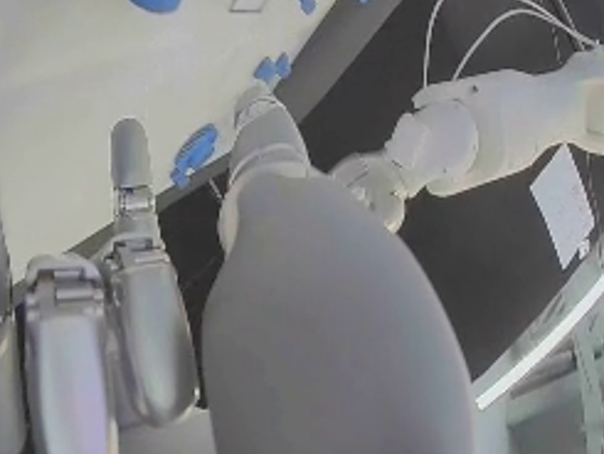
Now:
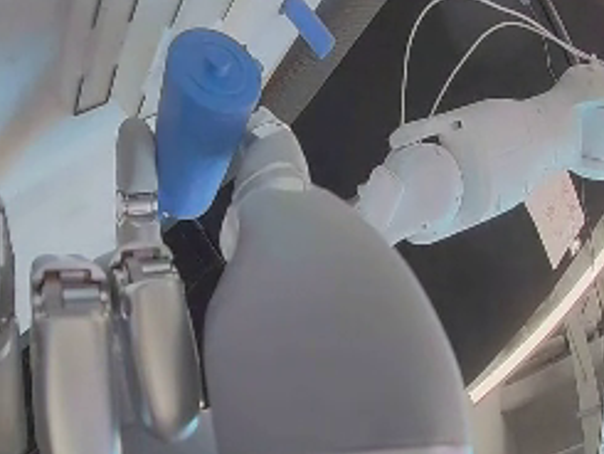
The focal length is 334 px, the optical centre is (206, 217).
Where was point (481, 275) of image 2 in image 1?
[494, 266]
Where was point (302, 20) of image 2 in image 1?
out of view
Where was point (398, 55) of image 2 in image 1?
[419, 42]
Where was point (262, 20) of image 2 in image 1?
out of view
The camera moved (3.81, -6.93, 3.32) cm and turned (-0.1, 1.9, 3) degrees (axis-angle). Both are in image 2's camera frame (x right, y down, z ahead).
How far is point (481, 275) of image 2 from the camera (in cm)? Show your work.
Match in image 1: (494, 266)
Lens distortion: too large to triangulate
Estimated depth ≈ 86.0 cm
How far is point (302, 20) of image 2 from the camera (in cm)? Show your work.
Match in image 1: out of view, so can't triangulate
Estimated depth ≈ 21.1 cm
